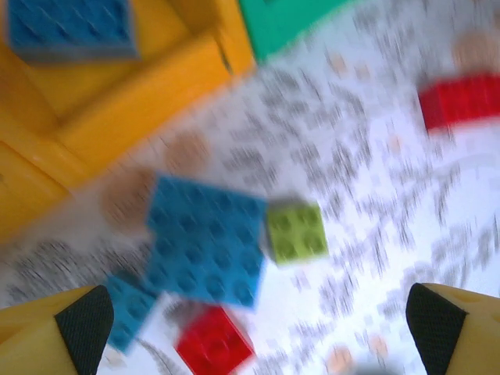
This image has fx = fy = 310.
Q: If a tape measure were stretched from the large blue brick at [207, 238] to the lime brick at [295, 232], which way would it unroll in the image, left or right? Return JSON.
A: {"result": "right"}
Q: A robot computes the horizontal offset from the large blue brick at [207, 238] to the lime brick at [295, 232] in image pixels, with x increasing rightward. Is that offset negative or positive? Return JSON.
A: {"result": "positive"}
